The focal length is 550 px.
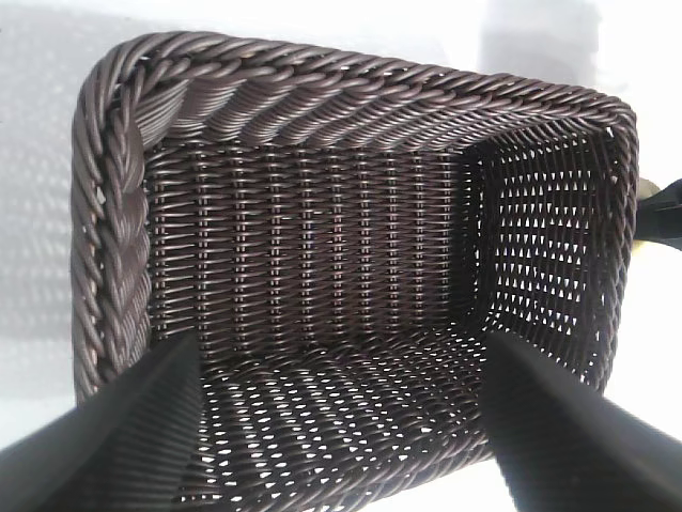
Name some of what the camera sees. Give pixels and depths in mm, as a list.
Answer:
- dark brown wicker basket (352, 90): 202 mm

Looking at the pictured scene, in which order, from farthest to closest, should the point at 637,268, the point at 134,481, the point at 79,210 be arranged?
the point at 637,268 → the point at 79,210 → the point at 134,481

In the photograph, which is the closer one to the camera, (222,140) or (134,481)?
(134,481)

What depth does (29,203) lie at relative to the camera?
9.72 inches

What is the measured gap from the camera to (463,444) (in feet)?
0.838

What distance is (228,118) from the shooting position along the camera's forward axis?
23.7 cm

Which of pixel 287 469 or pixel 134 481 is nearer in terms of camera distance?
pixel 134 481

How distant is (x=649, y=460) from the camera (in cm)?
7.6

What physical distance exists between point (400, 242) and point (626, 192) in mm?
123

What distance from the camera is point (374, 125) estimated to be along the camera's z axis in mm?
261

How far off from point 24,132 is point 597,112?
0.861ft

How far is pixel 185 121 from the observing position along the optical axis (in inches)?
9.42

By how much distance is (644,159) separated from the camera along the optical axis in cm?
46.8

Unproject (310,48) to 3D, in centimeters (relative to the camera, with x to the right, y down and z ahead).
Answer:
(-1.1, -7.2, 19.0)

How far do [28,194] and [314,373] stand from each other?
0.160m

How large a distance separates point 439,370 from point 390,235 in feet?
0.268

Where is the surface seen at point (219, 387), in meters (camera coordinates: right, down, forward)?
(-0.060, 0.065, 0.274)

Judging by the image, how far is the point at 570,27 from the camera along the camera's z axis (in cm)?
39.9
